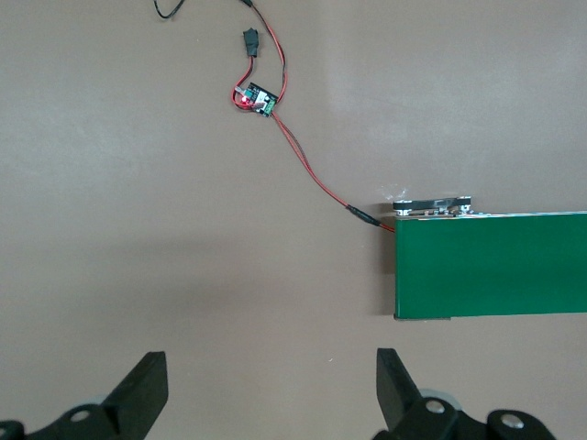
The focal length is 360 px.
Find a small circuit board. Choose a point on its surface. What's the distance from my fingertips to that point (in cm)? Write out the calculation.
Where the fingertips would meet: pixel (274, 358), depth: about 16.4 cm
Small circuit board: pixel (263, 100), depth: about 54.4 cm
Ahead = object depth - fingertip depth = 54.4 - 16.4 = 38.0 cm
Right of the fingertips: about -4.0 cm
Down from the fingertips: about -25.2 cm
Distance = sqrt(ahead^2 + right^2 + down^2) = sqrt(38.0^2 + (-4.0)^2 + (-25.2)^2) = 45.8 cm
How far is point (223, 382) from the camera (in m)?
0.625
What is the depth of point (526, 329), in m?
0.596
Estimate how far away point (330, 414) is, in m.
0.629
